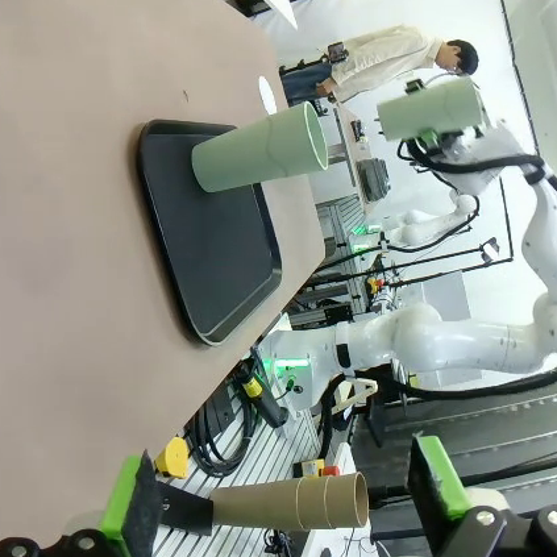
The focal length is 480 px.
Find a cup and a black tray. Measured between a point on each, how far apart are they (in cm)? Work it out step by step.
Cup: pixel (283, 146), depth ≈ 52.0 cm
Black tray: pixel (215, 238), depth ≈ 61.0 cm
Offset across the image ≈ 13.0 cm
Depth offset = 61.0 - 52.0 = 9.0 cm
Straight-line distance = √(offset across the image² + depth offset²) = √(13.0² + 9.0²) = 15.8 cm
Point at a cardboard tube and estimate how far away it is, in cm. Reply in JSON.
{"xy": [265, 506], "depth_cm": 66.3}
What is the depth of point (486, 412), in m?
3.878
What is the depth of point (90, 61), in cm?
40.0
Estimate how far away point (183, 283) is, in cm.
50.5
